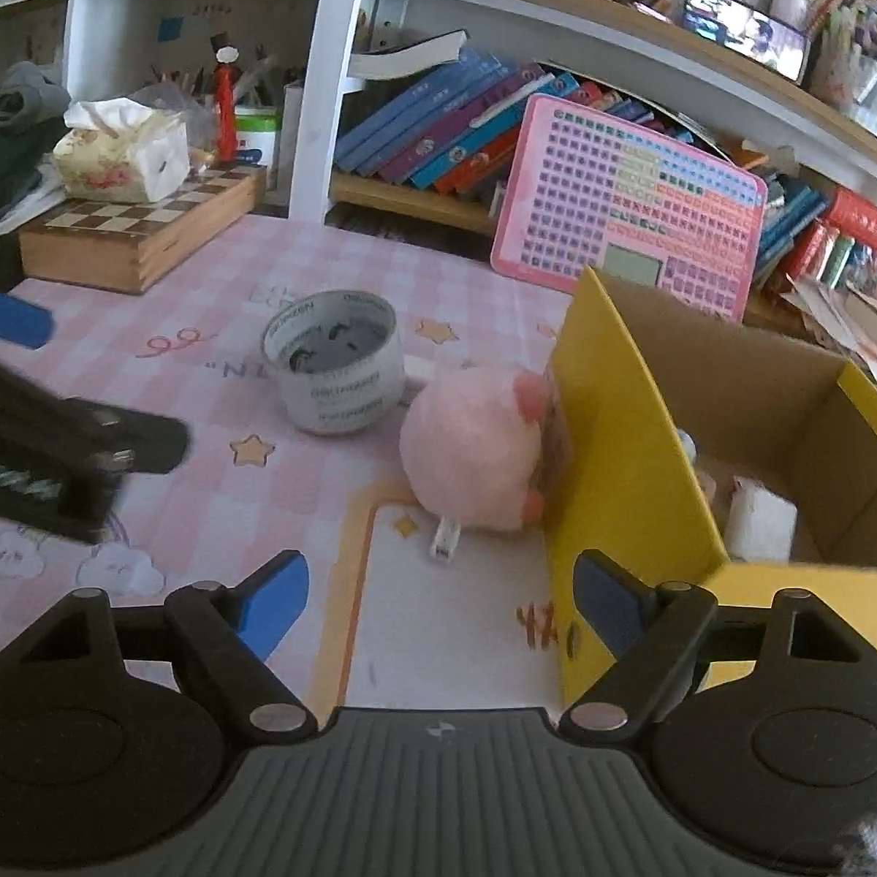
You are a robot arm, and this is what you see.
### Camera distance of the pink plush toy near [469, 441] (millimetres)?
approx. 256mm

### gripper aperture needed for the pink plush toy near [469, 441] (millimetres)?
approx. 68mm

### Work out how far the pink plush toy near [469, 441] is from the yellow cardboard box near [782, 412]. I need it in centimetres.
approx. 27.0cm

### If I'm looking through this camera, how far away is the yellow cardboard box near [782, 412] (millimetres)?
approx. 359mm

